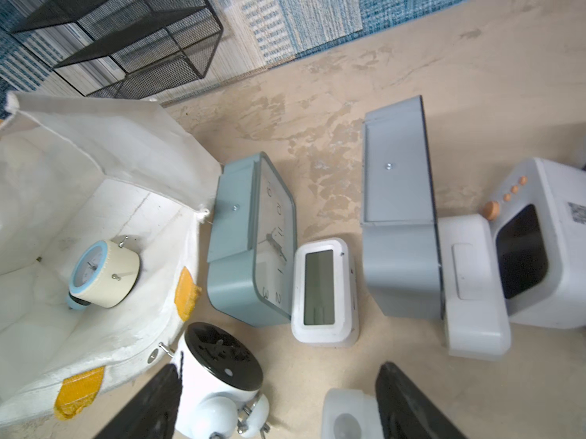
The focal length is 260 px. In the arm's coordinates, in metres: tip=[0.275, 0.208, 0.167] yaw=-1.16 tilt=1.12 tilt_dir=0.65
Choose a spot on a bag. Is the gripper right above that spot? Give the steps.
Bag: pixel (9, 228)
Where the gripper would land: (366, 406)
Gap right in the image ≈ -0.326 m
Gap up in the image ≈ 0.153 m
Image right, in the arm's axes = (cos(yaw), sin(yaw)) = (cos(-1.16), sin(-1.16)) = (0.399, -0.917)
Image up, in the arm's axes = (-sin(yaw), cos(yaw)) = (0.917, 0.399)
Move = gap right · image right + gap up · image up = -0.326 · (0.399, -0.917) + 0.153 · (0.917, 0.399) = (0.010, 0.360) m
Goal = tip + move = (0.275, 0.208) + (0.010, 0.360) = (0.285, 0.568) m
Length of the move = √(0.010² + 0.360²) = 0.360 m
Lined up (within 0.02 m)? 0.360 ≥ 0.02, so no
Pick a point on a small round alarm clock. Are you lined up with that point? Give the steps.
Small round alarm clock: pixel (104, 273)
Where the gripper would land: (366, 406)
Gap right in the image ≈ -0.309 m
Gap up in the image ≈ 0.144 m
Image right, in the arm's axes = (cos(yaw), sin(yaw)) = (cos(-1.16), sin(-1.16)) = (0.399, -0.917)
Image up, in the arm's axes = (-sin(yaw), cos(yaw)) = (0.917, 0.399)
Move = gap right · image right + gap up · image up = -0.309 · (0.399, -0.917) + 0.144 · (0.917, 0.399) = (0.009, 0.341) m
Goal = tip + move = (0.275, 0.208) + (0.009, 0.341) = (0.284, 0.549) m
Length of the move = √(0.009² + 0.341²) = 0.341 m
Lined up (within 0.02 m)? 0.341 ≥ 0.02, so no
